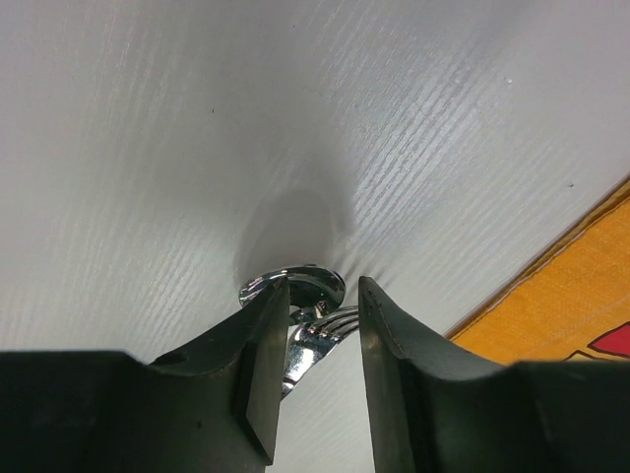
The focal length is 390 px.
Pick the nearer of the surface at [522, 44] and the surface at [429, 298].
surface at [522, 44]
What distance separates the metal spoon at pixel [296, 284] from the camera, in cm?
16.7
Please report the distance between the lens and the surface at [319, 39]. Give it in cm.
11.3
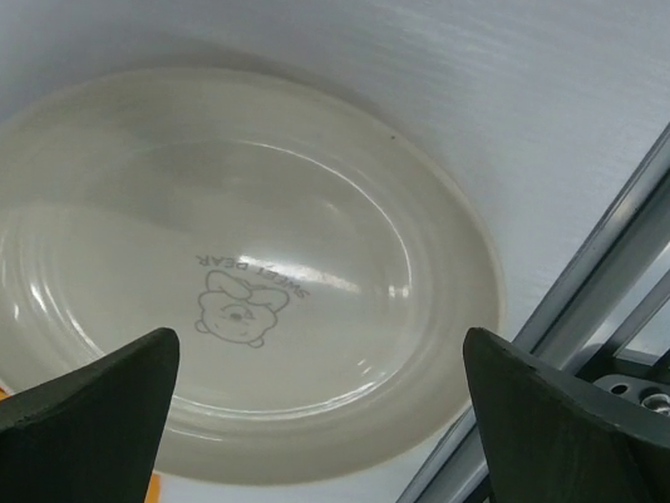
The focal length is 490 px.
What distance separates the plate at pixel [220, 265] from the camera, in cm?
18.8
Please report the distance between the lens and the aluminium rail at pixel [634, 265]. Give it in cm.
19.5
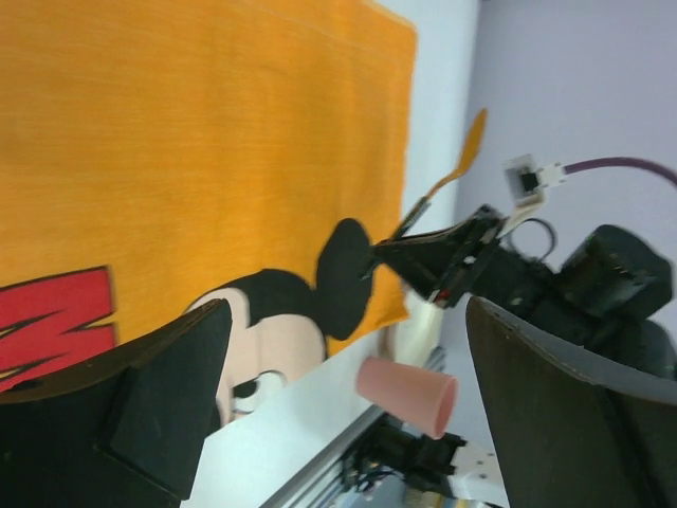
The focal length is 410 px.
What distance separates the surface at [330, 385] from the camera, in cm?
54.7
Please report the distance between the lens and the cup at pixel [407, 395]. Give it in cm.
56.2
